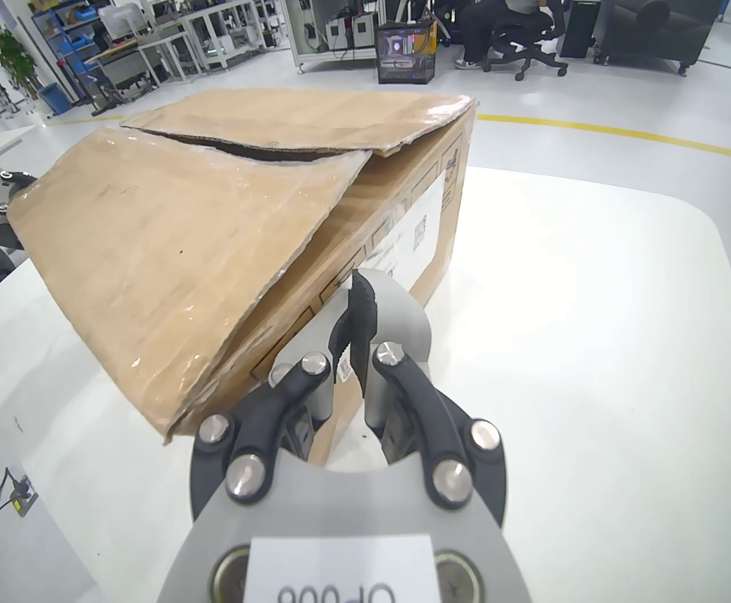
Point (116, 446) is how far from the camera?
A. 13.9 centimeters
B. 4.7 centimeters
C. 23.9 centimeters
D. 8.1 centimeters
C. 23.9 centimeters
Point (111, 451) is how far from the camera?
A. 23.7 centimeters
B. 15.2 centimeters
A. 23.7 centimeters
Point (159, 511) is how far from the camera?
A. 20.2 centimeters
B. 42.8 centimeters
A. 20.2 centimeters
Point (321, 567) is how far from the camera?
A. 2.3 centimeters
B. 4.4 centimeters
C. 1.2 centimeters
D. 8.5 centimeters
B. 4.4 centimeters
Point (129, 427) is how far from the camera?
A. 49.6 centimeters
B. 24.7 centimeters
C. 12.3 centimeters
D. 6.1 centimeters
B. 24.7 centimeters
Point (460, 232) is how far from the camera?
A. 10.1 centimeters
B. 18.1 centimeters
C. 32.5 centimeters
C. 32.5 centimeters
